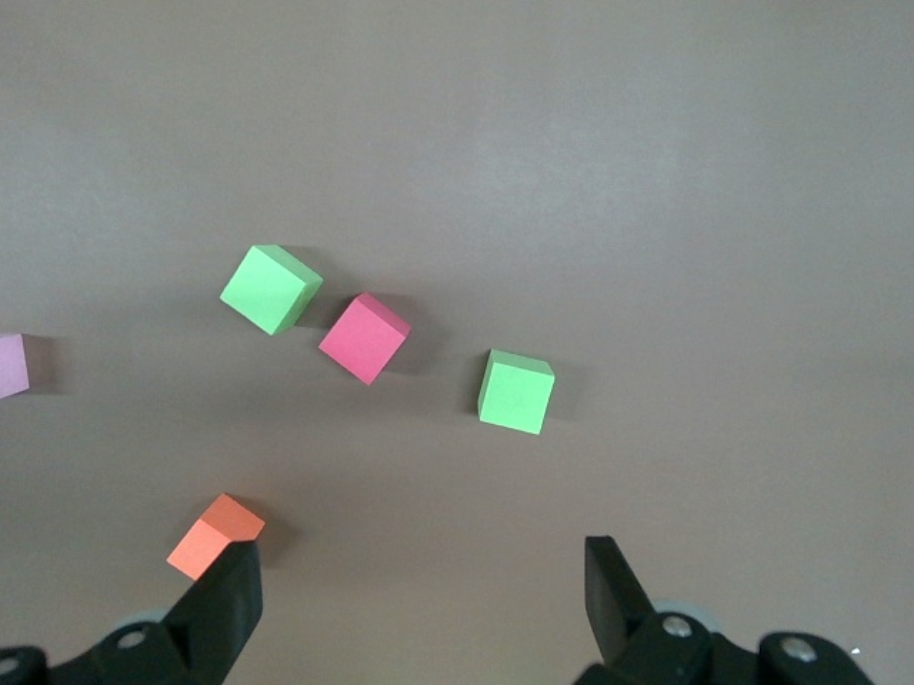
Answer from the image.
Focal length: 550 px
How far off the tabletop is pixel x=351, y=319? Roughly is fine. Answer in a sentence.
It's 6 centimetres up.

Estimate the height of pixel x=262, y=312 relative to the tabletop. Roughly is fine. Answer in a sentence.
Its height is 6 centimetres.

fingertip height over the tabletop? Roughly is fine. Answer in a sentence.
I'd estimate 41 centimetres.

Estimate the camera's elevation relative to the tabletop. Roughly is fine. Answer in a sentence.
It's 56 centimetres up.

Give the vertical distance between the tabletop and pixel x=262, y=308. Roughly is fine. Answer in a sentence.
Its height is 6 centimetres.

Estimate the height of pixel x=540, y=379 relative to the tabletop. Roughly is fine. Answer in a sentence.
It's 6 centimetres up.

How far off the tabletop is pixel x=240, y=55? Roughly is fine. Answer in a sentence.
Its height is 0 centimetres.

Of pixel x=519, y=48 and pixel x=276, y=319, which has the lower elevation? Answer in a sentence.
Pixel x=519, y=48 is lower.

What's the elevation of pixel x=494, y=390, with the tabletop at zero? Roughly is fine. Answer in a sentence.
It's 6 centimetres up.

